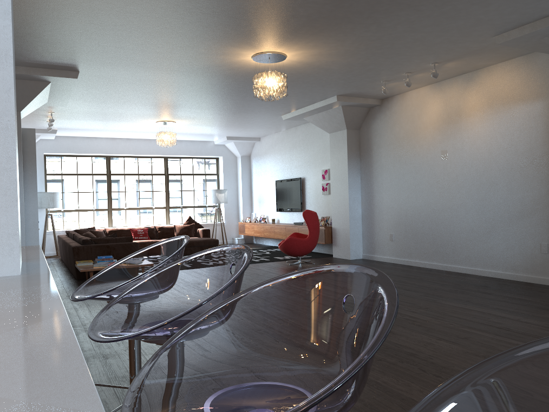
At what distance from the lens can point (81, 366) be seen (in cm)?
88

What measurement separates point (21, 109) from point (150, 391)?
6.94 metres

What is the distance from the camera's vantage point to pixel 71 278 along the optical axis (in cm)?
797

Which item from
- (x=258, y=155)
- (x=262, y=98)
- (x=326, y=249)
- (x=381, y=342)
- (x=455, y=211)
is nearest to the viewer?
(x=381, y=342)

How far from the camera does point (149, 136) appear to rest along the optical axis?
1250 centimetres

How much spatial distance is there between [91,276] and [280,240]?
6.15 meters

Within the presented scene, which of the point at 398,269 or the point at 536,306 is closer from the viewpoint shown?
the point at 536,306

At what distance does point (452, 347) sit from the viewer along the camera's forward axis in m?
3.68

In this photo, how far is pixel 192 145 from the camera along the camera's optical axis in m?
13.6

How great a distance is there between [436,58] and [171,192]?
9043 millimetres

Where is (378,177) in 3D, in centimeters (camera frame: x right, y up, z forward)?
(195, 53, 899)

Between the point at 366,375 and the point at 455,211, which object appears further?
the point at 455,211

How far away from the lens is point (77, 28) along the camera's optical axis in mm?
4906

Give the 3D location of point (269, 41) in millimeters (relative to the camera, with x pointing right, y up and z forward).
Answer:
(-59, 1873, 5486)

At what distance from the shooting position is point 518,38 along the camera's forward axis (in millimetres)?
5336

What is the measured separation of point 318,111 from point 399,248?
9.98 feet

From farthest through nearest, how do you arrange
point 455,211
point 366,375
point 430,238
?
point 430,238, point 455,211, point 366,375

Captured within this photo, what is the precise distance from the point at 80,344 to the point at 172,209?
9.78m

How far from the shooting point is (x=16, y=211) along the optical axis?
215cm

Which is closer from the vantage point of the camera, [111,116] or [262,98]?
[262,98]

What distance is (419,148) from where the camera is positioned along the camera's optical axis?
8029mm

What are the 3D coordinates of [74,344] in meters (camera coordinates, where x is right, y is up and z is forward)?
(-0.43, -0.29, 1.02)

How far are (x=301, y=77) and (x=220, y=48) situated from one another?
1.74 metres
